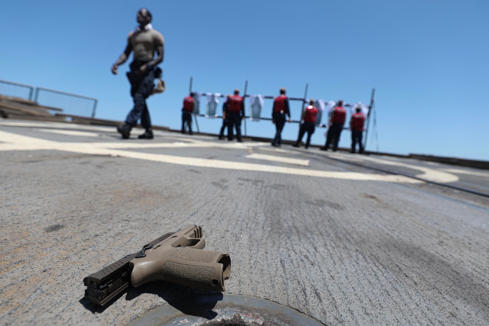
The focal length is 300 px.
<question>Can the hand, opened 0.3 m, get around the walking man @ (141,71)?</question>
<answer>no</answer>
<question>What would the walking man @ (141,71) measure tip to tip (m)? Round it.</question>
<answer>1.8 m</answer>
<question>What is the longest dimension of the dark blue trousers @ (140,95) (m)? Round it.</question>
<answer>0.9 m</answer>
